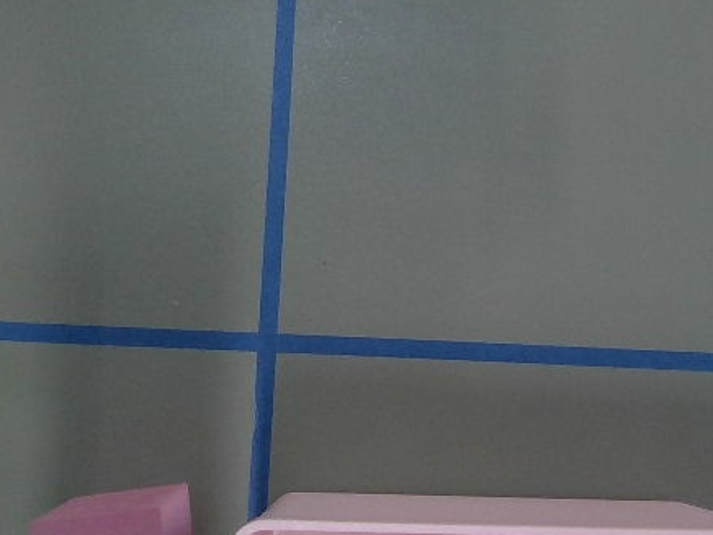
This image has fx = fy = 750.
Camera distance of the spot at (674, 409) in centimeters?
41.3
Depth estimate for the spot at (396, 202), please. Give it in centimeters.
41.6
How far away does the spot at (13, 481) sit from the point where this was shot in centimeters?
39.5
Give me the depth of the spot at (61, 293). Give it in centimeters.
40.5
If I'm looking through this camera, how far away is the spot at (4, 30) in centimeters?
41.6
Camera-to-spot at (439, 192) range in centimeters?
41.8
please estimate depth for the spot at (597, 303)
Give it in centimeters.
41.6
